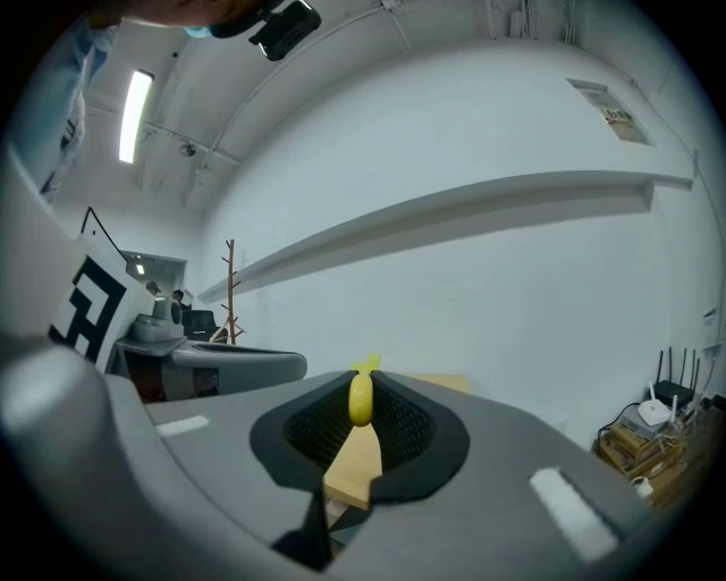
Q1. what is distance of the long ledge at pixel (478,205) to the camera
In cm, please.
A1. I'd say 64 cm.

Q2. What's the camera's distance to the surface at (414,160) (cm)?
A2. Approximately 63 cm.

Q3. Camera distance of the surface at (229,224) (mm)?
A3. About 1522 mm.

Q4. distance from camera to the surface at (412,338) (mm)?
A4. I'd say 749 mm.

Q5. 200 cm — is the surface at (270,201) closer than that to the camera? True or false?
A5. True

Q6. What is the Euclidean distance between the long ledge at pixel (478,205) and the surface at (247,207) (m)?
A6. ~1.77 m

